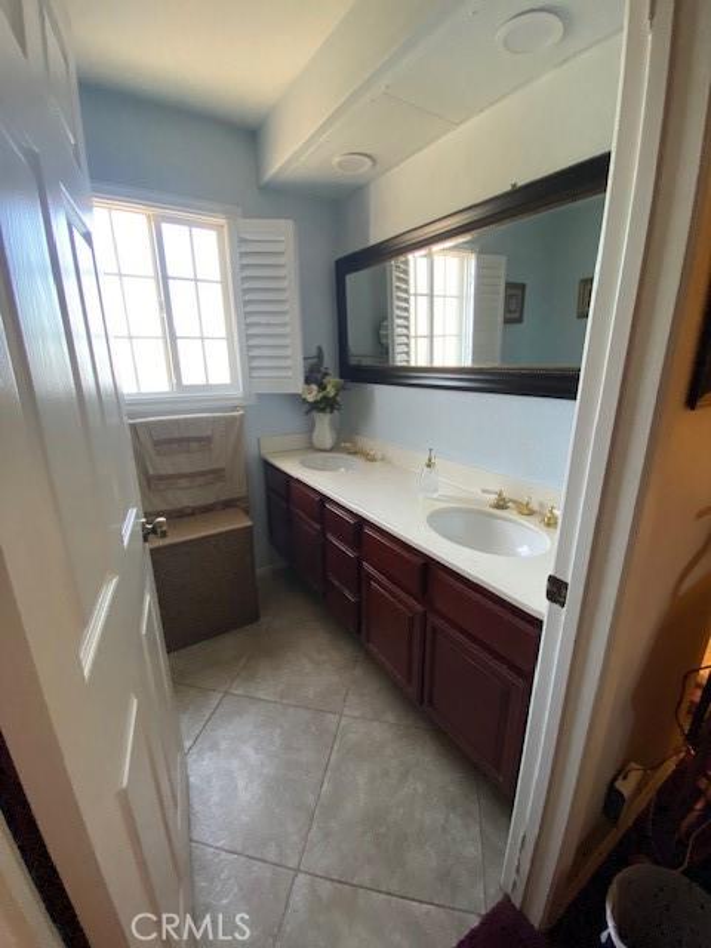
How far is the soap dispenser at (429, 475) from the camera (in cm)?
180.0
